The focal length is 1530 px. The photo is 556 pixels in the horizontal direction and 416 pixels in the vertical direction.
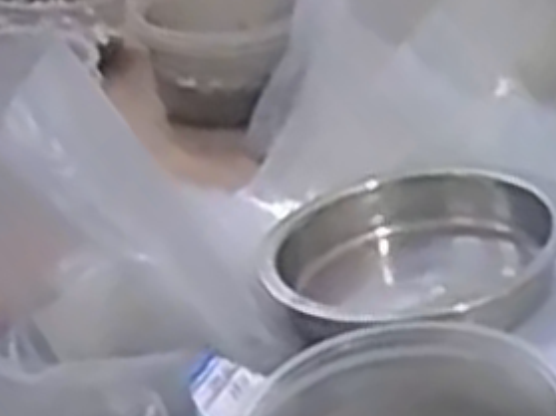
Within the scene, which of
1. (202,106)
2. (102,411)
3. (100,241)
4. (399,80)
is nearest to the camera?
(102,411)

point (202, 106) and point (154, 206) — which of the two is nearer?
point (154, 206)

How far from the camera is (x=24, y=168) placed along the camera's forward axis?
1.862 ft

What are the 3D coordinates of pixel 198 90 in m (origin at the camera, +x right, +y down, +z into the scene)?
(-0.051, -0.074, 0.978)

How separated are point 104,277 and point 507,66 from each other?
0.653 feet

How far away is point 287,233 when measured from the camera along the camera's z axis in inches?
26.44

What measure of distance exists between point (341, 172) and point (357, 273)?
54 millimetres

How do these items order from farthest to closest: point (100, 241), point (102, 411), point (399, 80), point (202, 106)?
point (202, 106) → point (399, 80) → point (100, 241) → point (102, 411)

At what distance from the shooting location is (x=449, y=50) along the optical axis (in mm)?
693

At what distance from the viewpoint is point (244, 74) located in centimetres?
98.7

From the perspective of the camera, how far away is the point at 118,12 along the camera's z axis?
1.08 m

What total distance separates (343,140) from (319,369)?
178 mm

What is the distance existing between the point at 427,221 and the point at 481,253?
2.6 centimetres

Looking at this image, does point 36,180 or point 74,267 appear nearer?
point 36,180

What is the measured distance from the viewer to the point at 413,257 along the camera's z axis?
2.222 feet

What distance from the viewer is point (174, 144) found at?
39.88 inches

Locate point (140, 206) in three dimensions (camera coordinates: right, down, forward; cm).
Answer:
(-5.6, -0.1, 62.4)

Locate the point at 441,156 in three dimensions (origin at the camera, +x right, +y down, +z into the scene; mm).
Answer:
(72, -23, 693)

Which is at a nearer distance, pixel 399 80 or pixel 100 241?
pixel 100 241

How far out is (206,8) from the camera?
1.05 metres

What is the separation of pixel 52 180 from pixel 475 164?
0.21 metres

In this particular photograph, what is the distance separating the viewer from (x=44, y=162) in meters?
0.56

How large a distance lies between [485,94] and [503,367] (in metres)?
0.16
